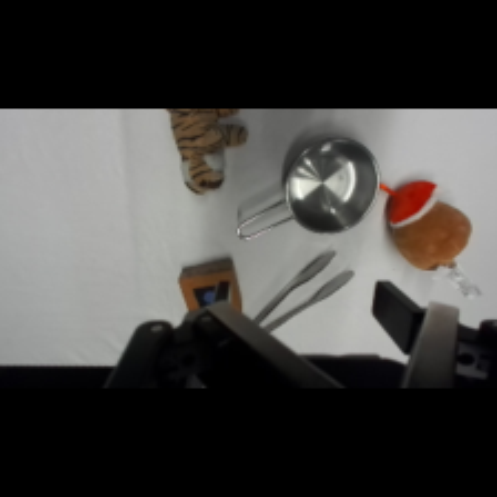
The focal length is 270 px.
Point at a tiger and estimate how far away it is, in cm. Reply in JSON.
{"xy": [203, 145], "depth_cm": 34.0}
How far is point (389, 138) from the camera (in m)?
0.410
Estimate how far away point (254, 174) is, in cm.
42.0
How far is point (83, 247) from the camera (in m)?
0.450
